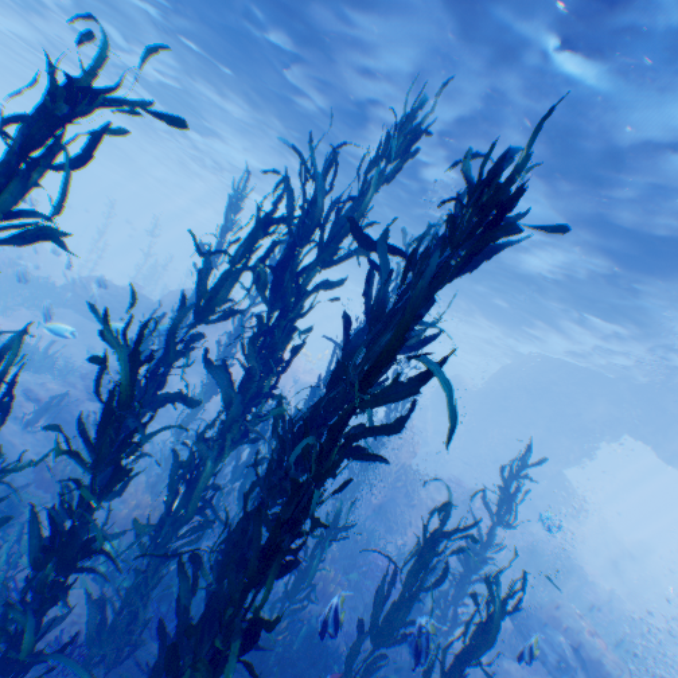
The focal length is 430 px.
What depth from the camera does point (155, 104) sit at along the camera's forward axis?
24.8 metres

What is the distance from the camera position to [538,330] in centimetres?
2651

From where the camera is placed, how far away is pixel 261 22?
40.6 ft

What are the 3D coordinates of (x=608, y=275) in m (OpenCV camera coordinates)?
(9.52, -2.20, 14.91)

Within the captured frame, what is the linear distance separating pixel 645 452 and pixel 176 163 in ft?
217

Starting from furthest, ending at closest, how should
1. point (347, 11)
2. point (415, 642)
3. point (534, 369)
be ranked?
point (534, 369) > point (347, 11) > point (415, 642)

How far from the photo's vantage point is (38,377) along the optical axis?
15.6 m

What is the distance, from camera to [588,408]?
28.2 meters

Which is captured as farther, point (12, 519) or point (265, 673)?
point (12, 519)

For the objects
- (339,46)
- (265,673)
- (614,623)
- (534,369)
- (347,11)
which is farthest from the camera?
(534,369)

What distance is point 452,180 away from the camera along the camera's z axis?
48.4 ft

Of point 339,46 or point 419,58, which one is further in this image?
point 339,46

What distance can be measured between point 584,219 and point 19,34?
102ft

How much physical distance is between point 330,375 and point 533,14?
25.7 feet

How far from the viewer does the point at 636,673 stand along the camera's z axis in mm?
15574

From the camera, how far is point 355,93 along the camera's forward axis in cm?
1307

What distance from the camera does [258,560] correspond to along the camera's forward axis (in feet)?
10.9

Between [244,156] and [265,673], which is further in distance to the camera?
[244,156]

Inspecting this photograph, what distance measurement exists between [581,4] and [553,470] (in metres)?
28.8

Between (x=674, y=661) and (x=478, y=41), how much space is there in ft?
85.0

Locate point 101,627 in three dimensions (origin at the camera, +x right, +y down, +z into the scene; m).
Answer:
(-2.99, 3.66, 5.32)

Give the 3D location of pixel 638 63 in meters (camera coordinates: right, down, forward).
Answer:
(5.10, -4.64, 7.45)

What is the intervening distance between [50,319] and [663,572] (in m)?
48.0
